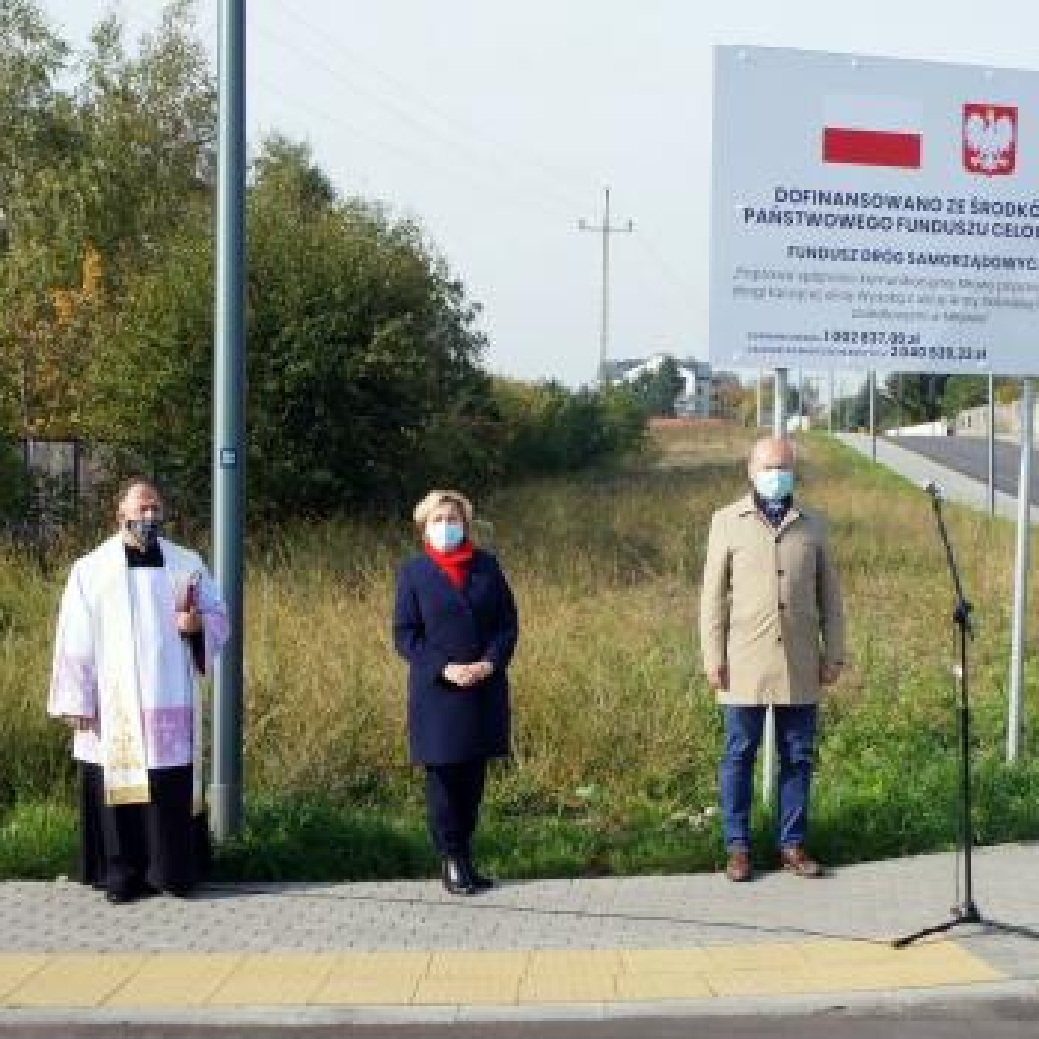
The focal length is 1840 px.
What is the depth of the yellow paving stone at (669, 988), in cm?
630.9
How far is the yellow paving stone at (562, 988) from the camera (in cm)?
627.3
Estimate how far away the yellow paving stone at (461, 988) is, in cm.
625.8
